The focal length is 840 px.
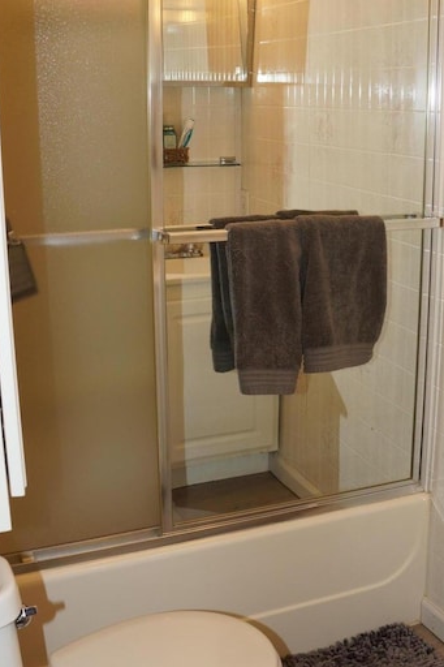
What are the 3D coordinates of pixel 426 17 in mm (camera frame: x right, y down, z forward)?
(519, -804, 2052)

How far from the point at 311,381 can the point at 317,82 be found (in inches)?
31.3

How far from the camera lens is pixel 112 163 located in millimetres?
1843

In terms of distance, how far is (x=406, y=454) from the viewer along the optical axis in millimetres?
2328

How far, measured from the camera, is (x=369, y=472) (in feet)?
7.65

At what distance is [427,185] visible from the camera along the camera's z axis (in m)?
2.14

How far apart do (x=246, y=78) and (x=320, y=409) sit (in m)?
0.91

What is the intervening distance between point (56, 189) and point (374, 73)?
88 cm

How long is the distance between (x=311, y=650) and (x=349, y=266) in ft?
3.31

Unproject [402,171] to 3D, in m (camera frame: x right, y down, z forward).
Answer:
(0.47, -0.42, 2.14)

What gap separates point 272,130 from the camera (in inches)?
85.0

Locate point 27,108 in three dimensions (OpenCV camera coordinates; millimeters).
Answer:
(-407, -473, 1770)

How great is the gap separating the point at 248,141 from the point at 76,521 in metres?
1.01

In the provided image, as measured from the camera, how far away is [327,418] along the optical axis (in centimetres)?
232

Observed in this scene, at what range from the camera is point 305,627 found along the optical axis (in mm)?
2225

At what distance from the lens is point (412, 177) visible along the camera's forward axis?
214 cm

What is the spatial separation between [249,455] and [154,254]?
64cm

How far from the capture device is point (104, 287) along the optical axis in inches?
75.5
